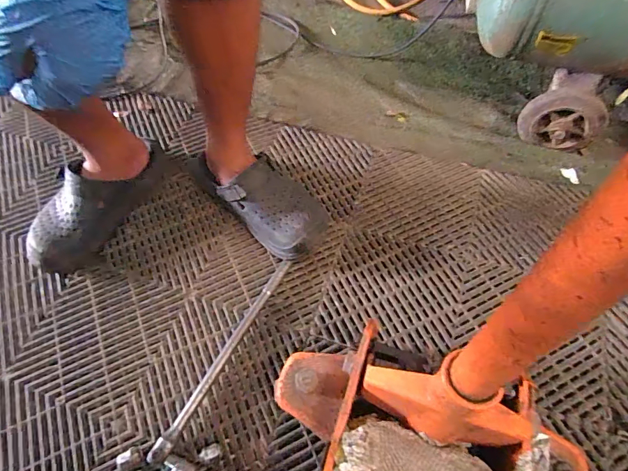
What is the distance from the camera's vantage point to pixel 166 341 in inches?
22.97

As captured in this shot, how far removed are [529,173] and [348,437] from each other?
602 millimetres

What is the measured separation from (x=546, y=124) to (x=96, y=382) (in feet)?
2.814

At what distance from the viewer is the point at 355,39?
0.973 meters

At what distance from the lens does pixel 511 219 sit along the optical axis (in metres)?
0.673

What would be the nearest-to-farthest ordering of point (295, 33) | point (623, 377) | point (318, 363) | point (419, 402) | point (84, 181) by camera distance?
point (419, 402) < point (318, 363) < point (623, 377) < point (84, 181) < point (295, 33)

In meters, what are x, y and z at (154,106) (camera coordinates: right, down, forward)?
(-0.351, -0.283, 0.864)

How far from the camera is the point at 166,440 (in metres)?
0.491

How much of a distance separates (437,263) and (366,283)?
120mm

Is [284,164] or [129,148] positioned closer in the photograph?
[129,148]

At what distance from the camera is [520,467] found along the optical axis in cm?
35.8

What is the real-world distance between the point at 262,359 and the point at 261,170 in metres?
0.298

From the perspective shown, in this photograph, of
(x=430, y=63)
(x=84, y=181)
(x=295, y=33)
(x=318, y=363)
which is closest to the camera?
(x=318, y=363)

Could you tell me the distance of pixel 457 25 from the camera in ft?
3.029

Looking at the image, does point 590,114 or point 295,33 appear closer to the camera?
point 590,114

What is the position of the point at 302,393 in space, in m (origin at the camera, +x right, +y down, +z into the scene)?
(-0.014, 0.185, 0.459)

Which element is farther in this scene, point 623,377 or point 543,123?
point 543,123

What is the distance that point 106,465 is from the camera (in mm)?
492

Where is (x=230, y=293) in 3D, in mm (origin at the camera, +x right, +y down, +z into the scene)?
(-133, 93, 623)

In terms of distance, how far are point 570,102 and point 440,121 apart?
9.00 inches

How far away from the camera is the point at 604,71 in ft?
2.139

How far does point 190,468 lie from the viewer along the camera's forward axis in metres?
0.485

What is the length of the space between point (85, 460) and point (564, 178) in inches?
34.54
